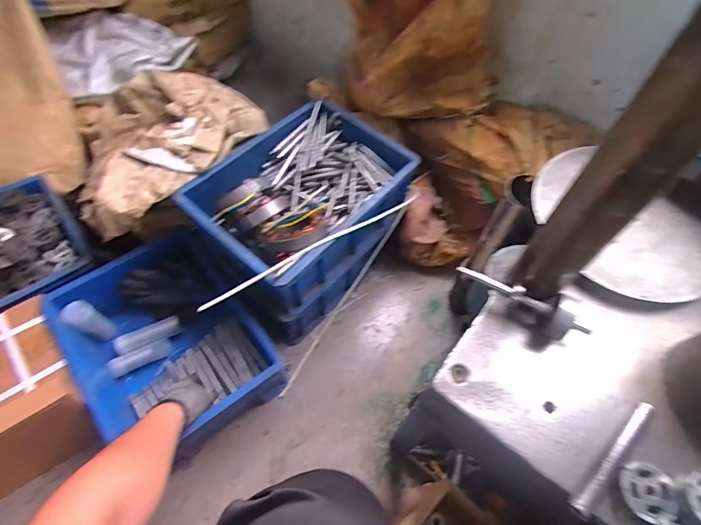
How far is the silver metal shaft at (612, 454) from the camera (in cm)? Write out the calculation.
Opposite edges: (646, 402), (577, 514)
Physical size ≈ 13.3 cm
Size in the image = sqrt((646 - 577)^2 + (514 - 402)^2) = 132 px
Focal length ≈ 410 px
Depth = focal length * physical size / size in the image = 410 * 13.3 / 132 = 41.3 cm
